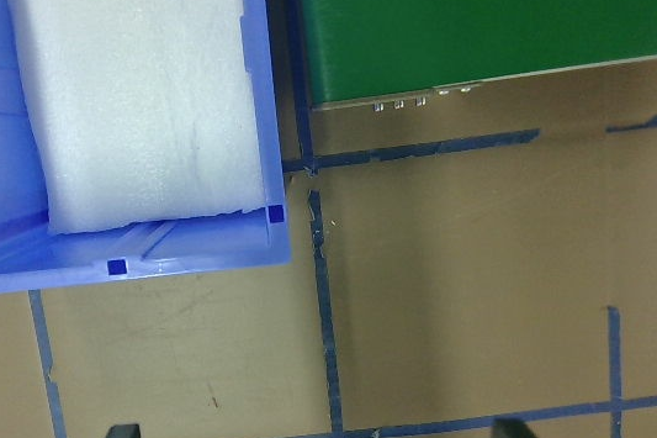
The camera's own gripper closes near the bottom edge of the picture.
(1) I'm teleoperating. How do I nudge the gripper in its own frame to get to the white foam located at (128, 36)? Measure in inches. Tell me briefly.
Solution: 4.3 inches to the left, 6.4 inches up and 10.0 inches forward.
